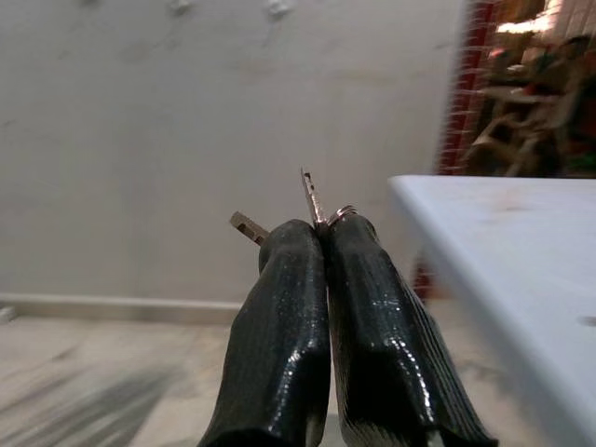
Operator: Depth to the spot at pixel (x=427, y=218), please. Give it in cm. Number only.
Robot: 45.4
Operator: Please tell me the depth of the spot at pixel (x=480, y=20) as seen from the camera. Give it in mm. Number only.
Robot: 935
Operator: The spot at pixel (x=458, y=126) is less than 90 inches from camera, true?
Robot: yes
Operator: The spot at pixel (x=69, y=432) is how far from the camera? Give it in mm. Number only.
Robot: 945
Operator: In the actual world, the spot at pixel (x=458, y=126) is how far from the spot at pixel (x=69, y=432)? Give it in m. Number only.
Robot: 1.272
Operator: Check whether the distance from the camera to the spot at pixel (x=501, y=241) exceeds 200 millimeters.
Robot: yes
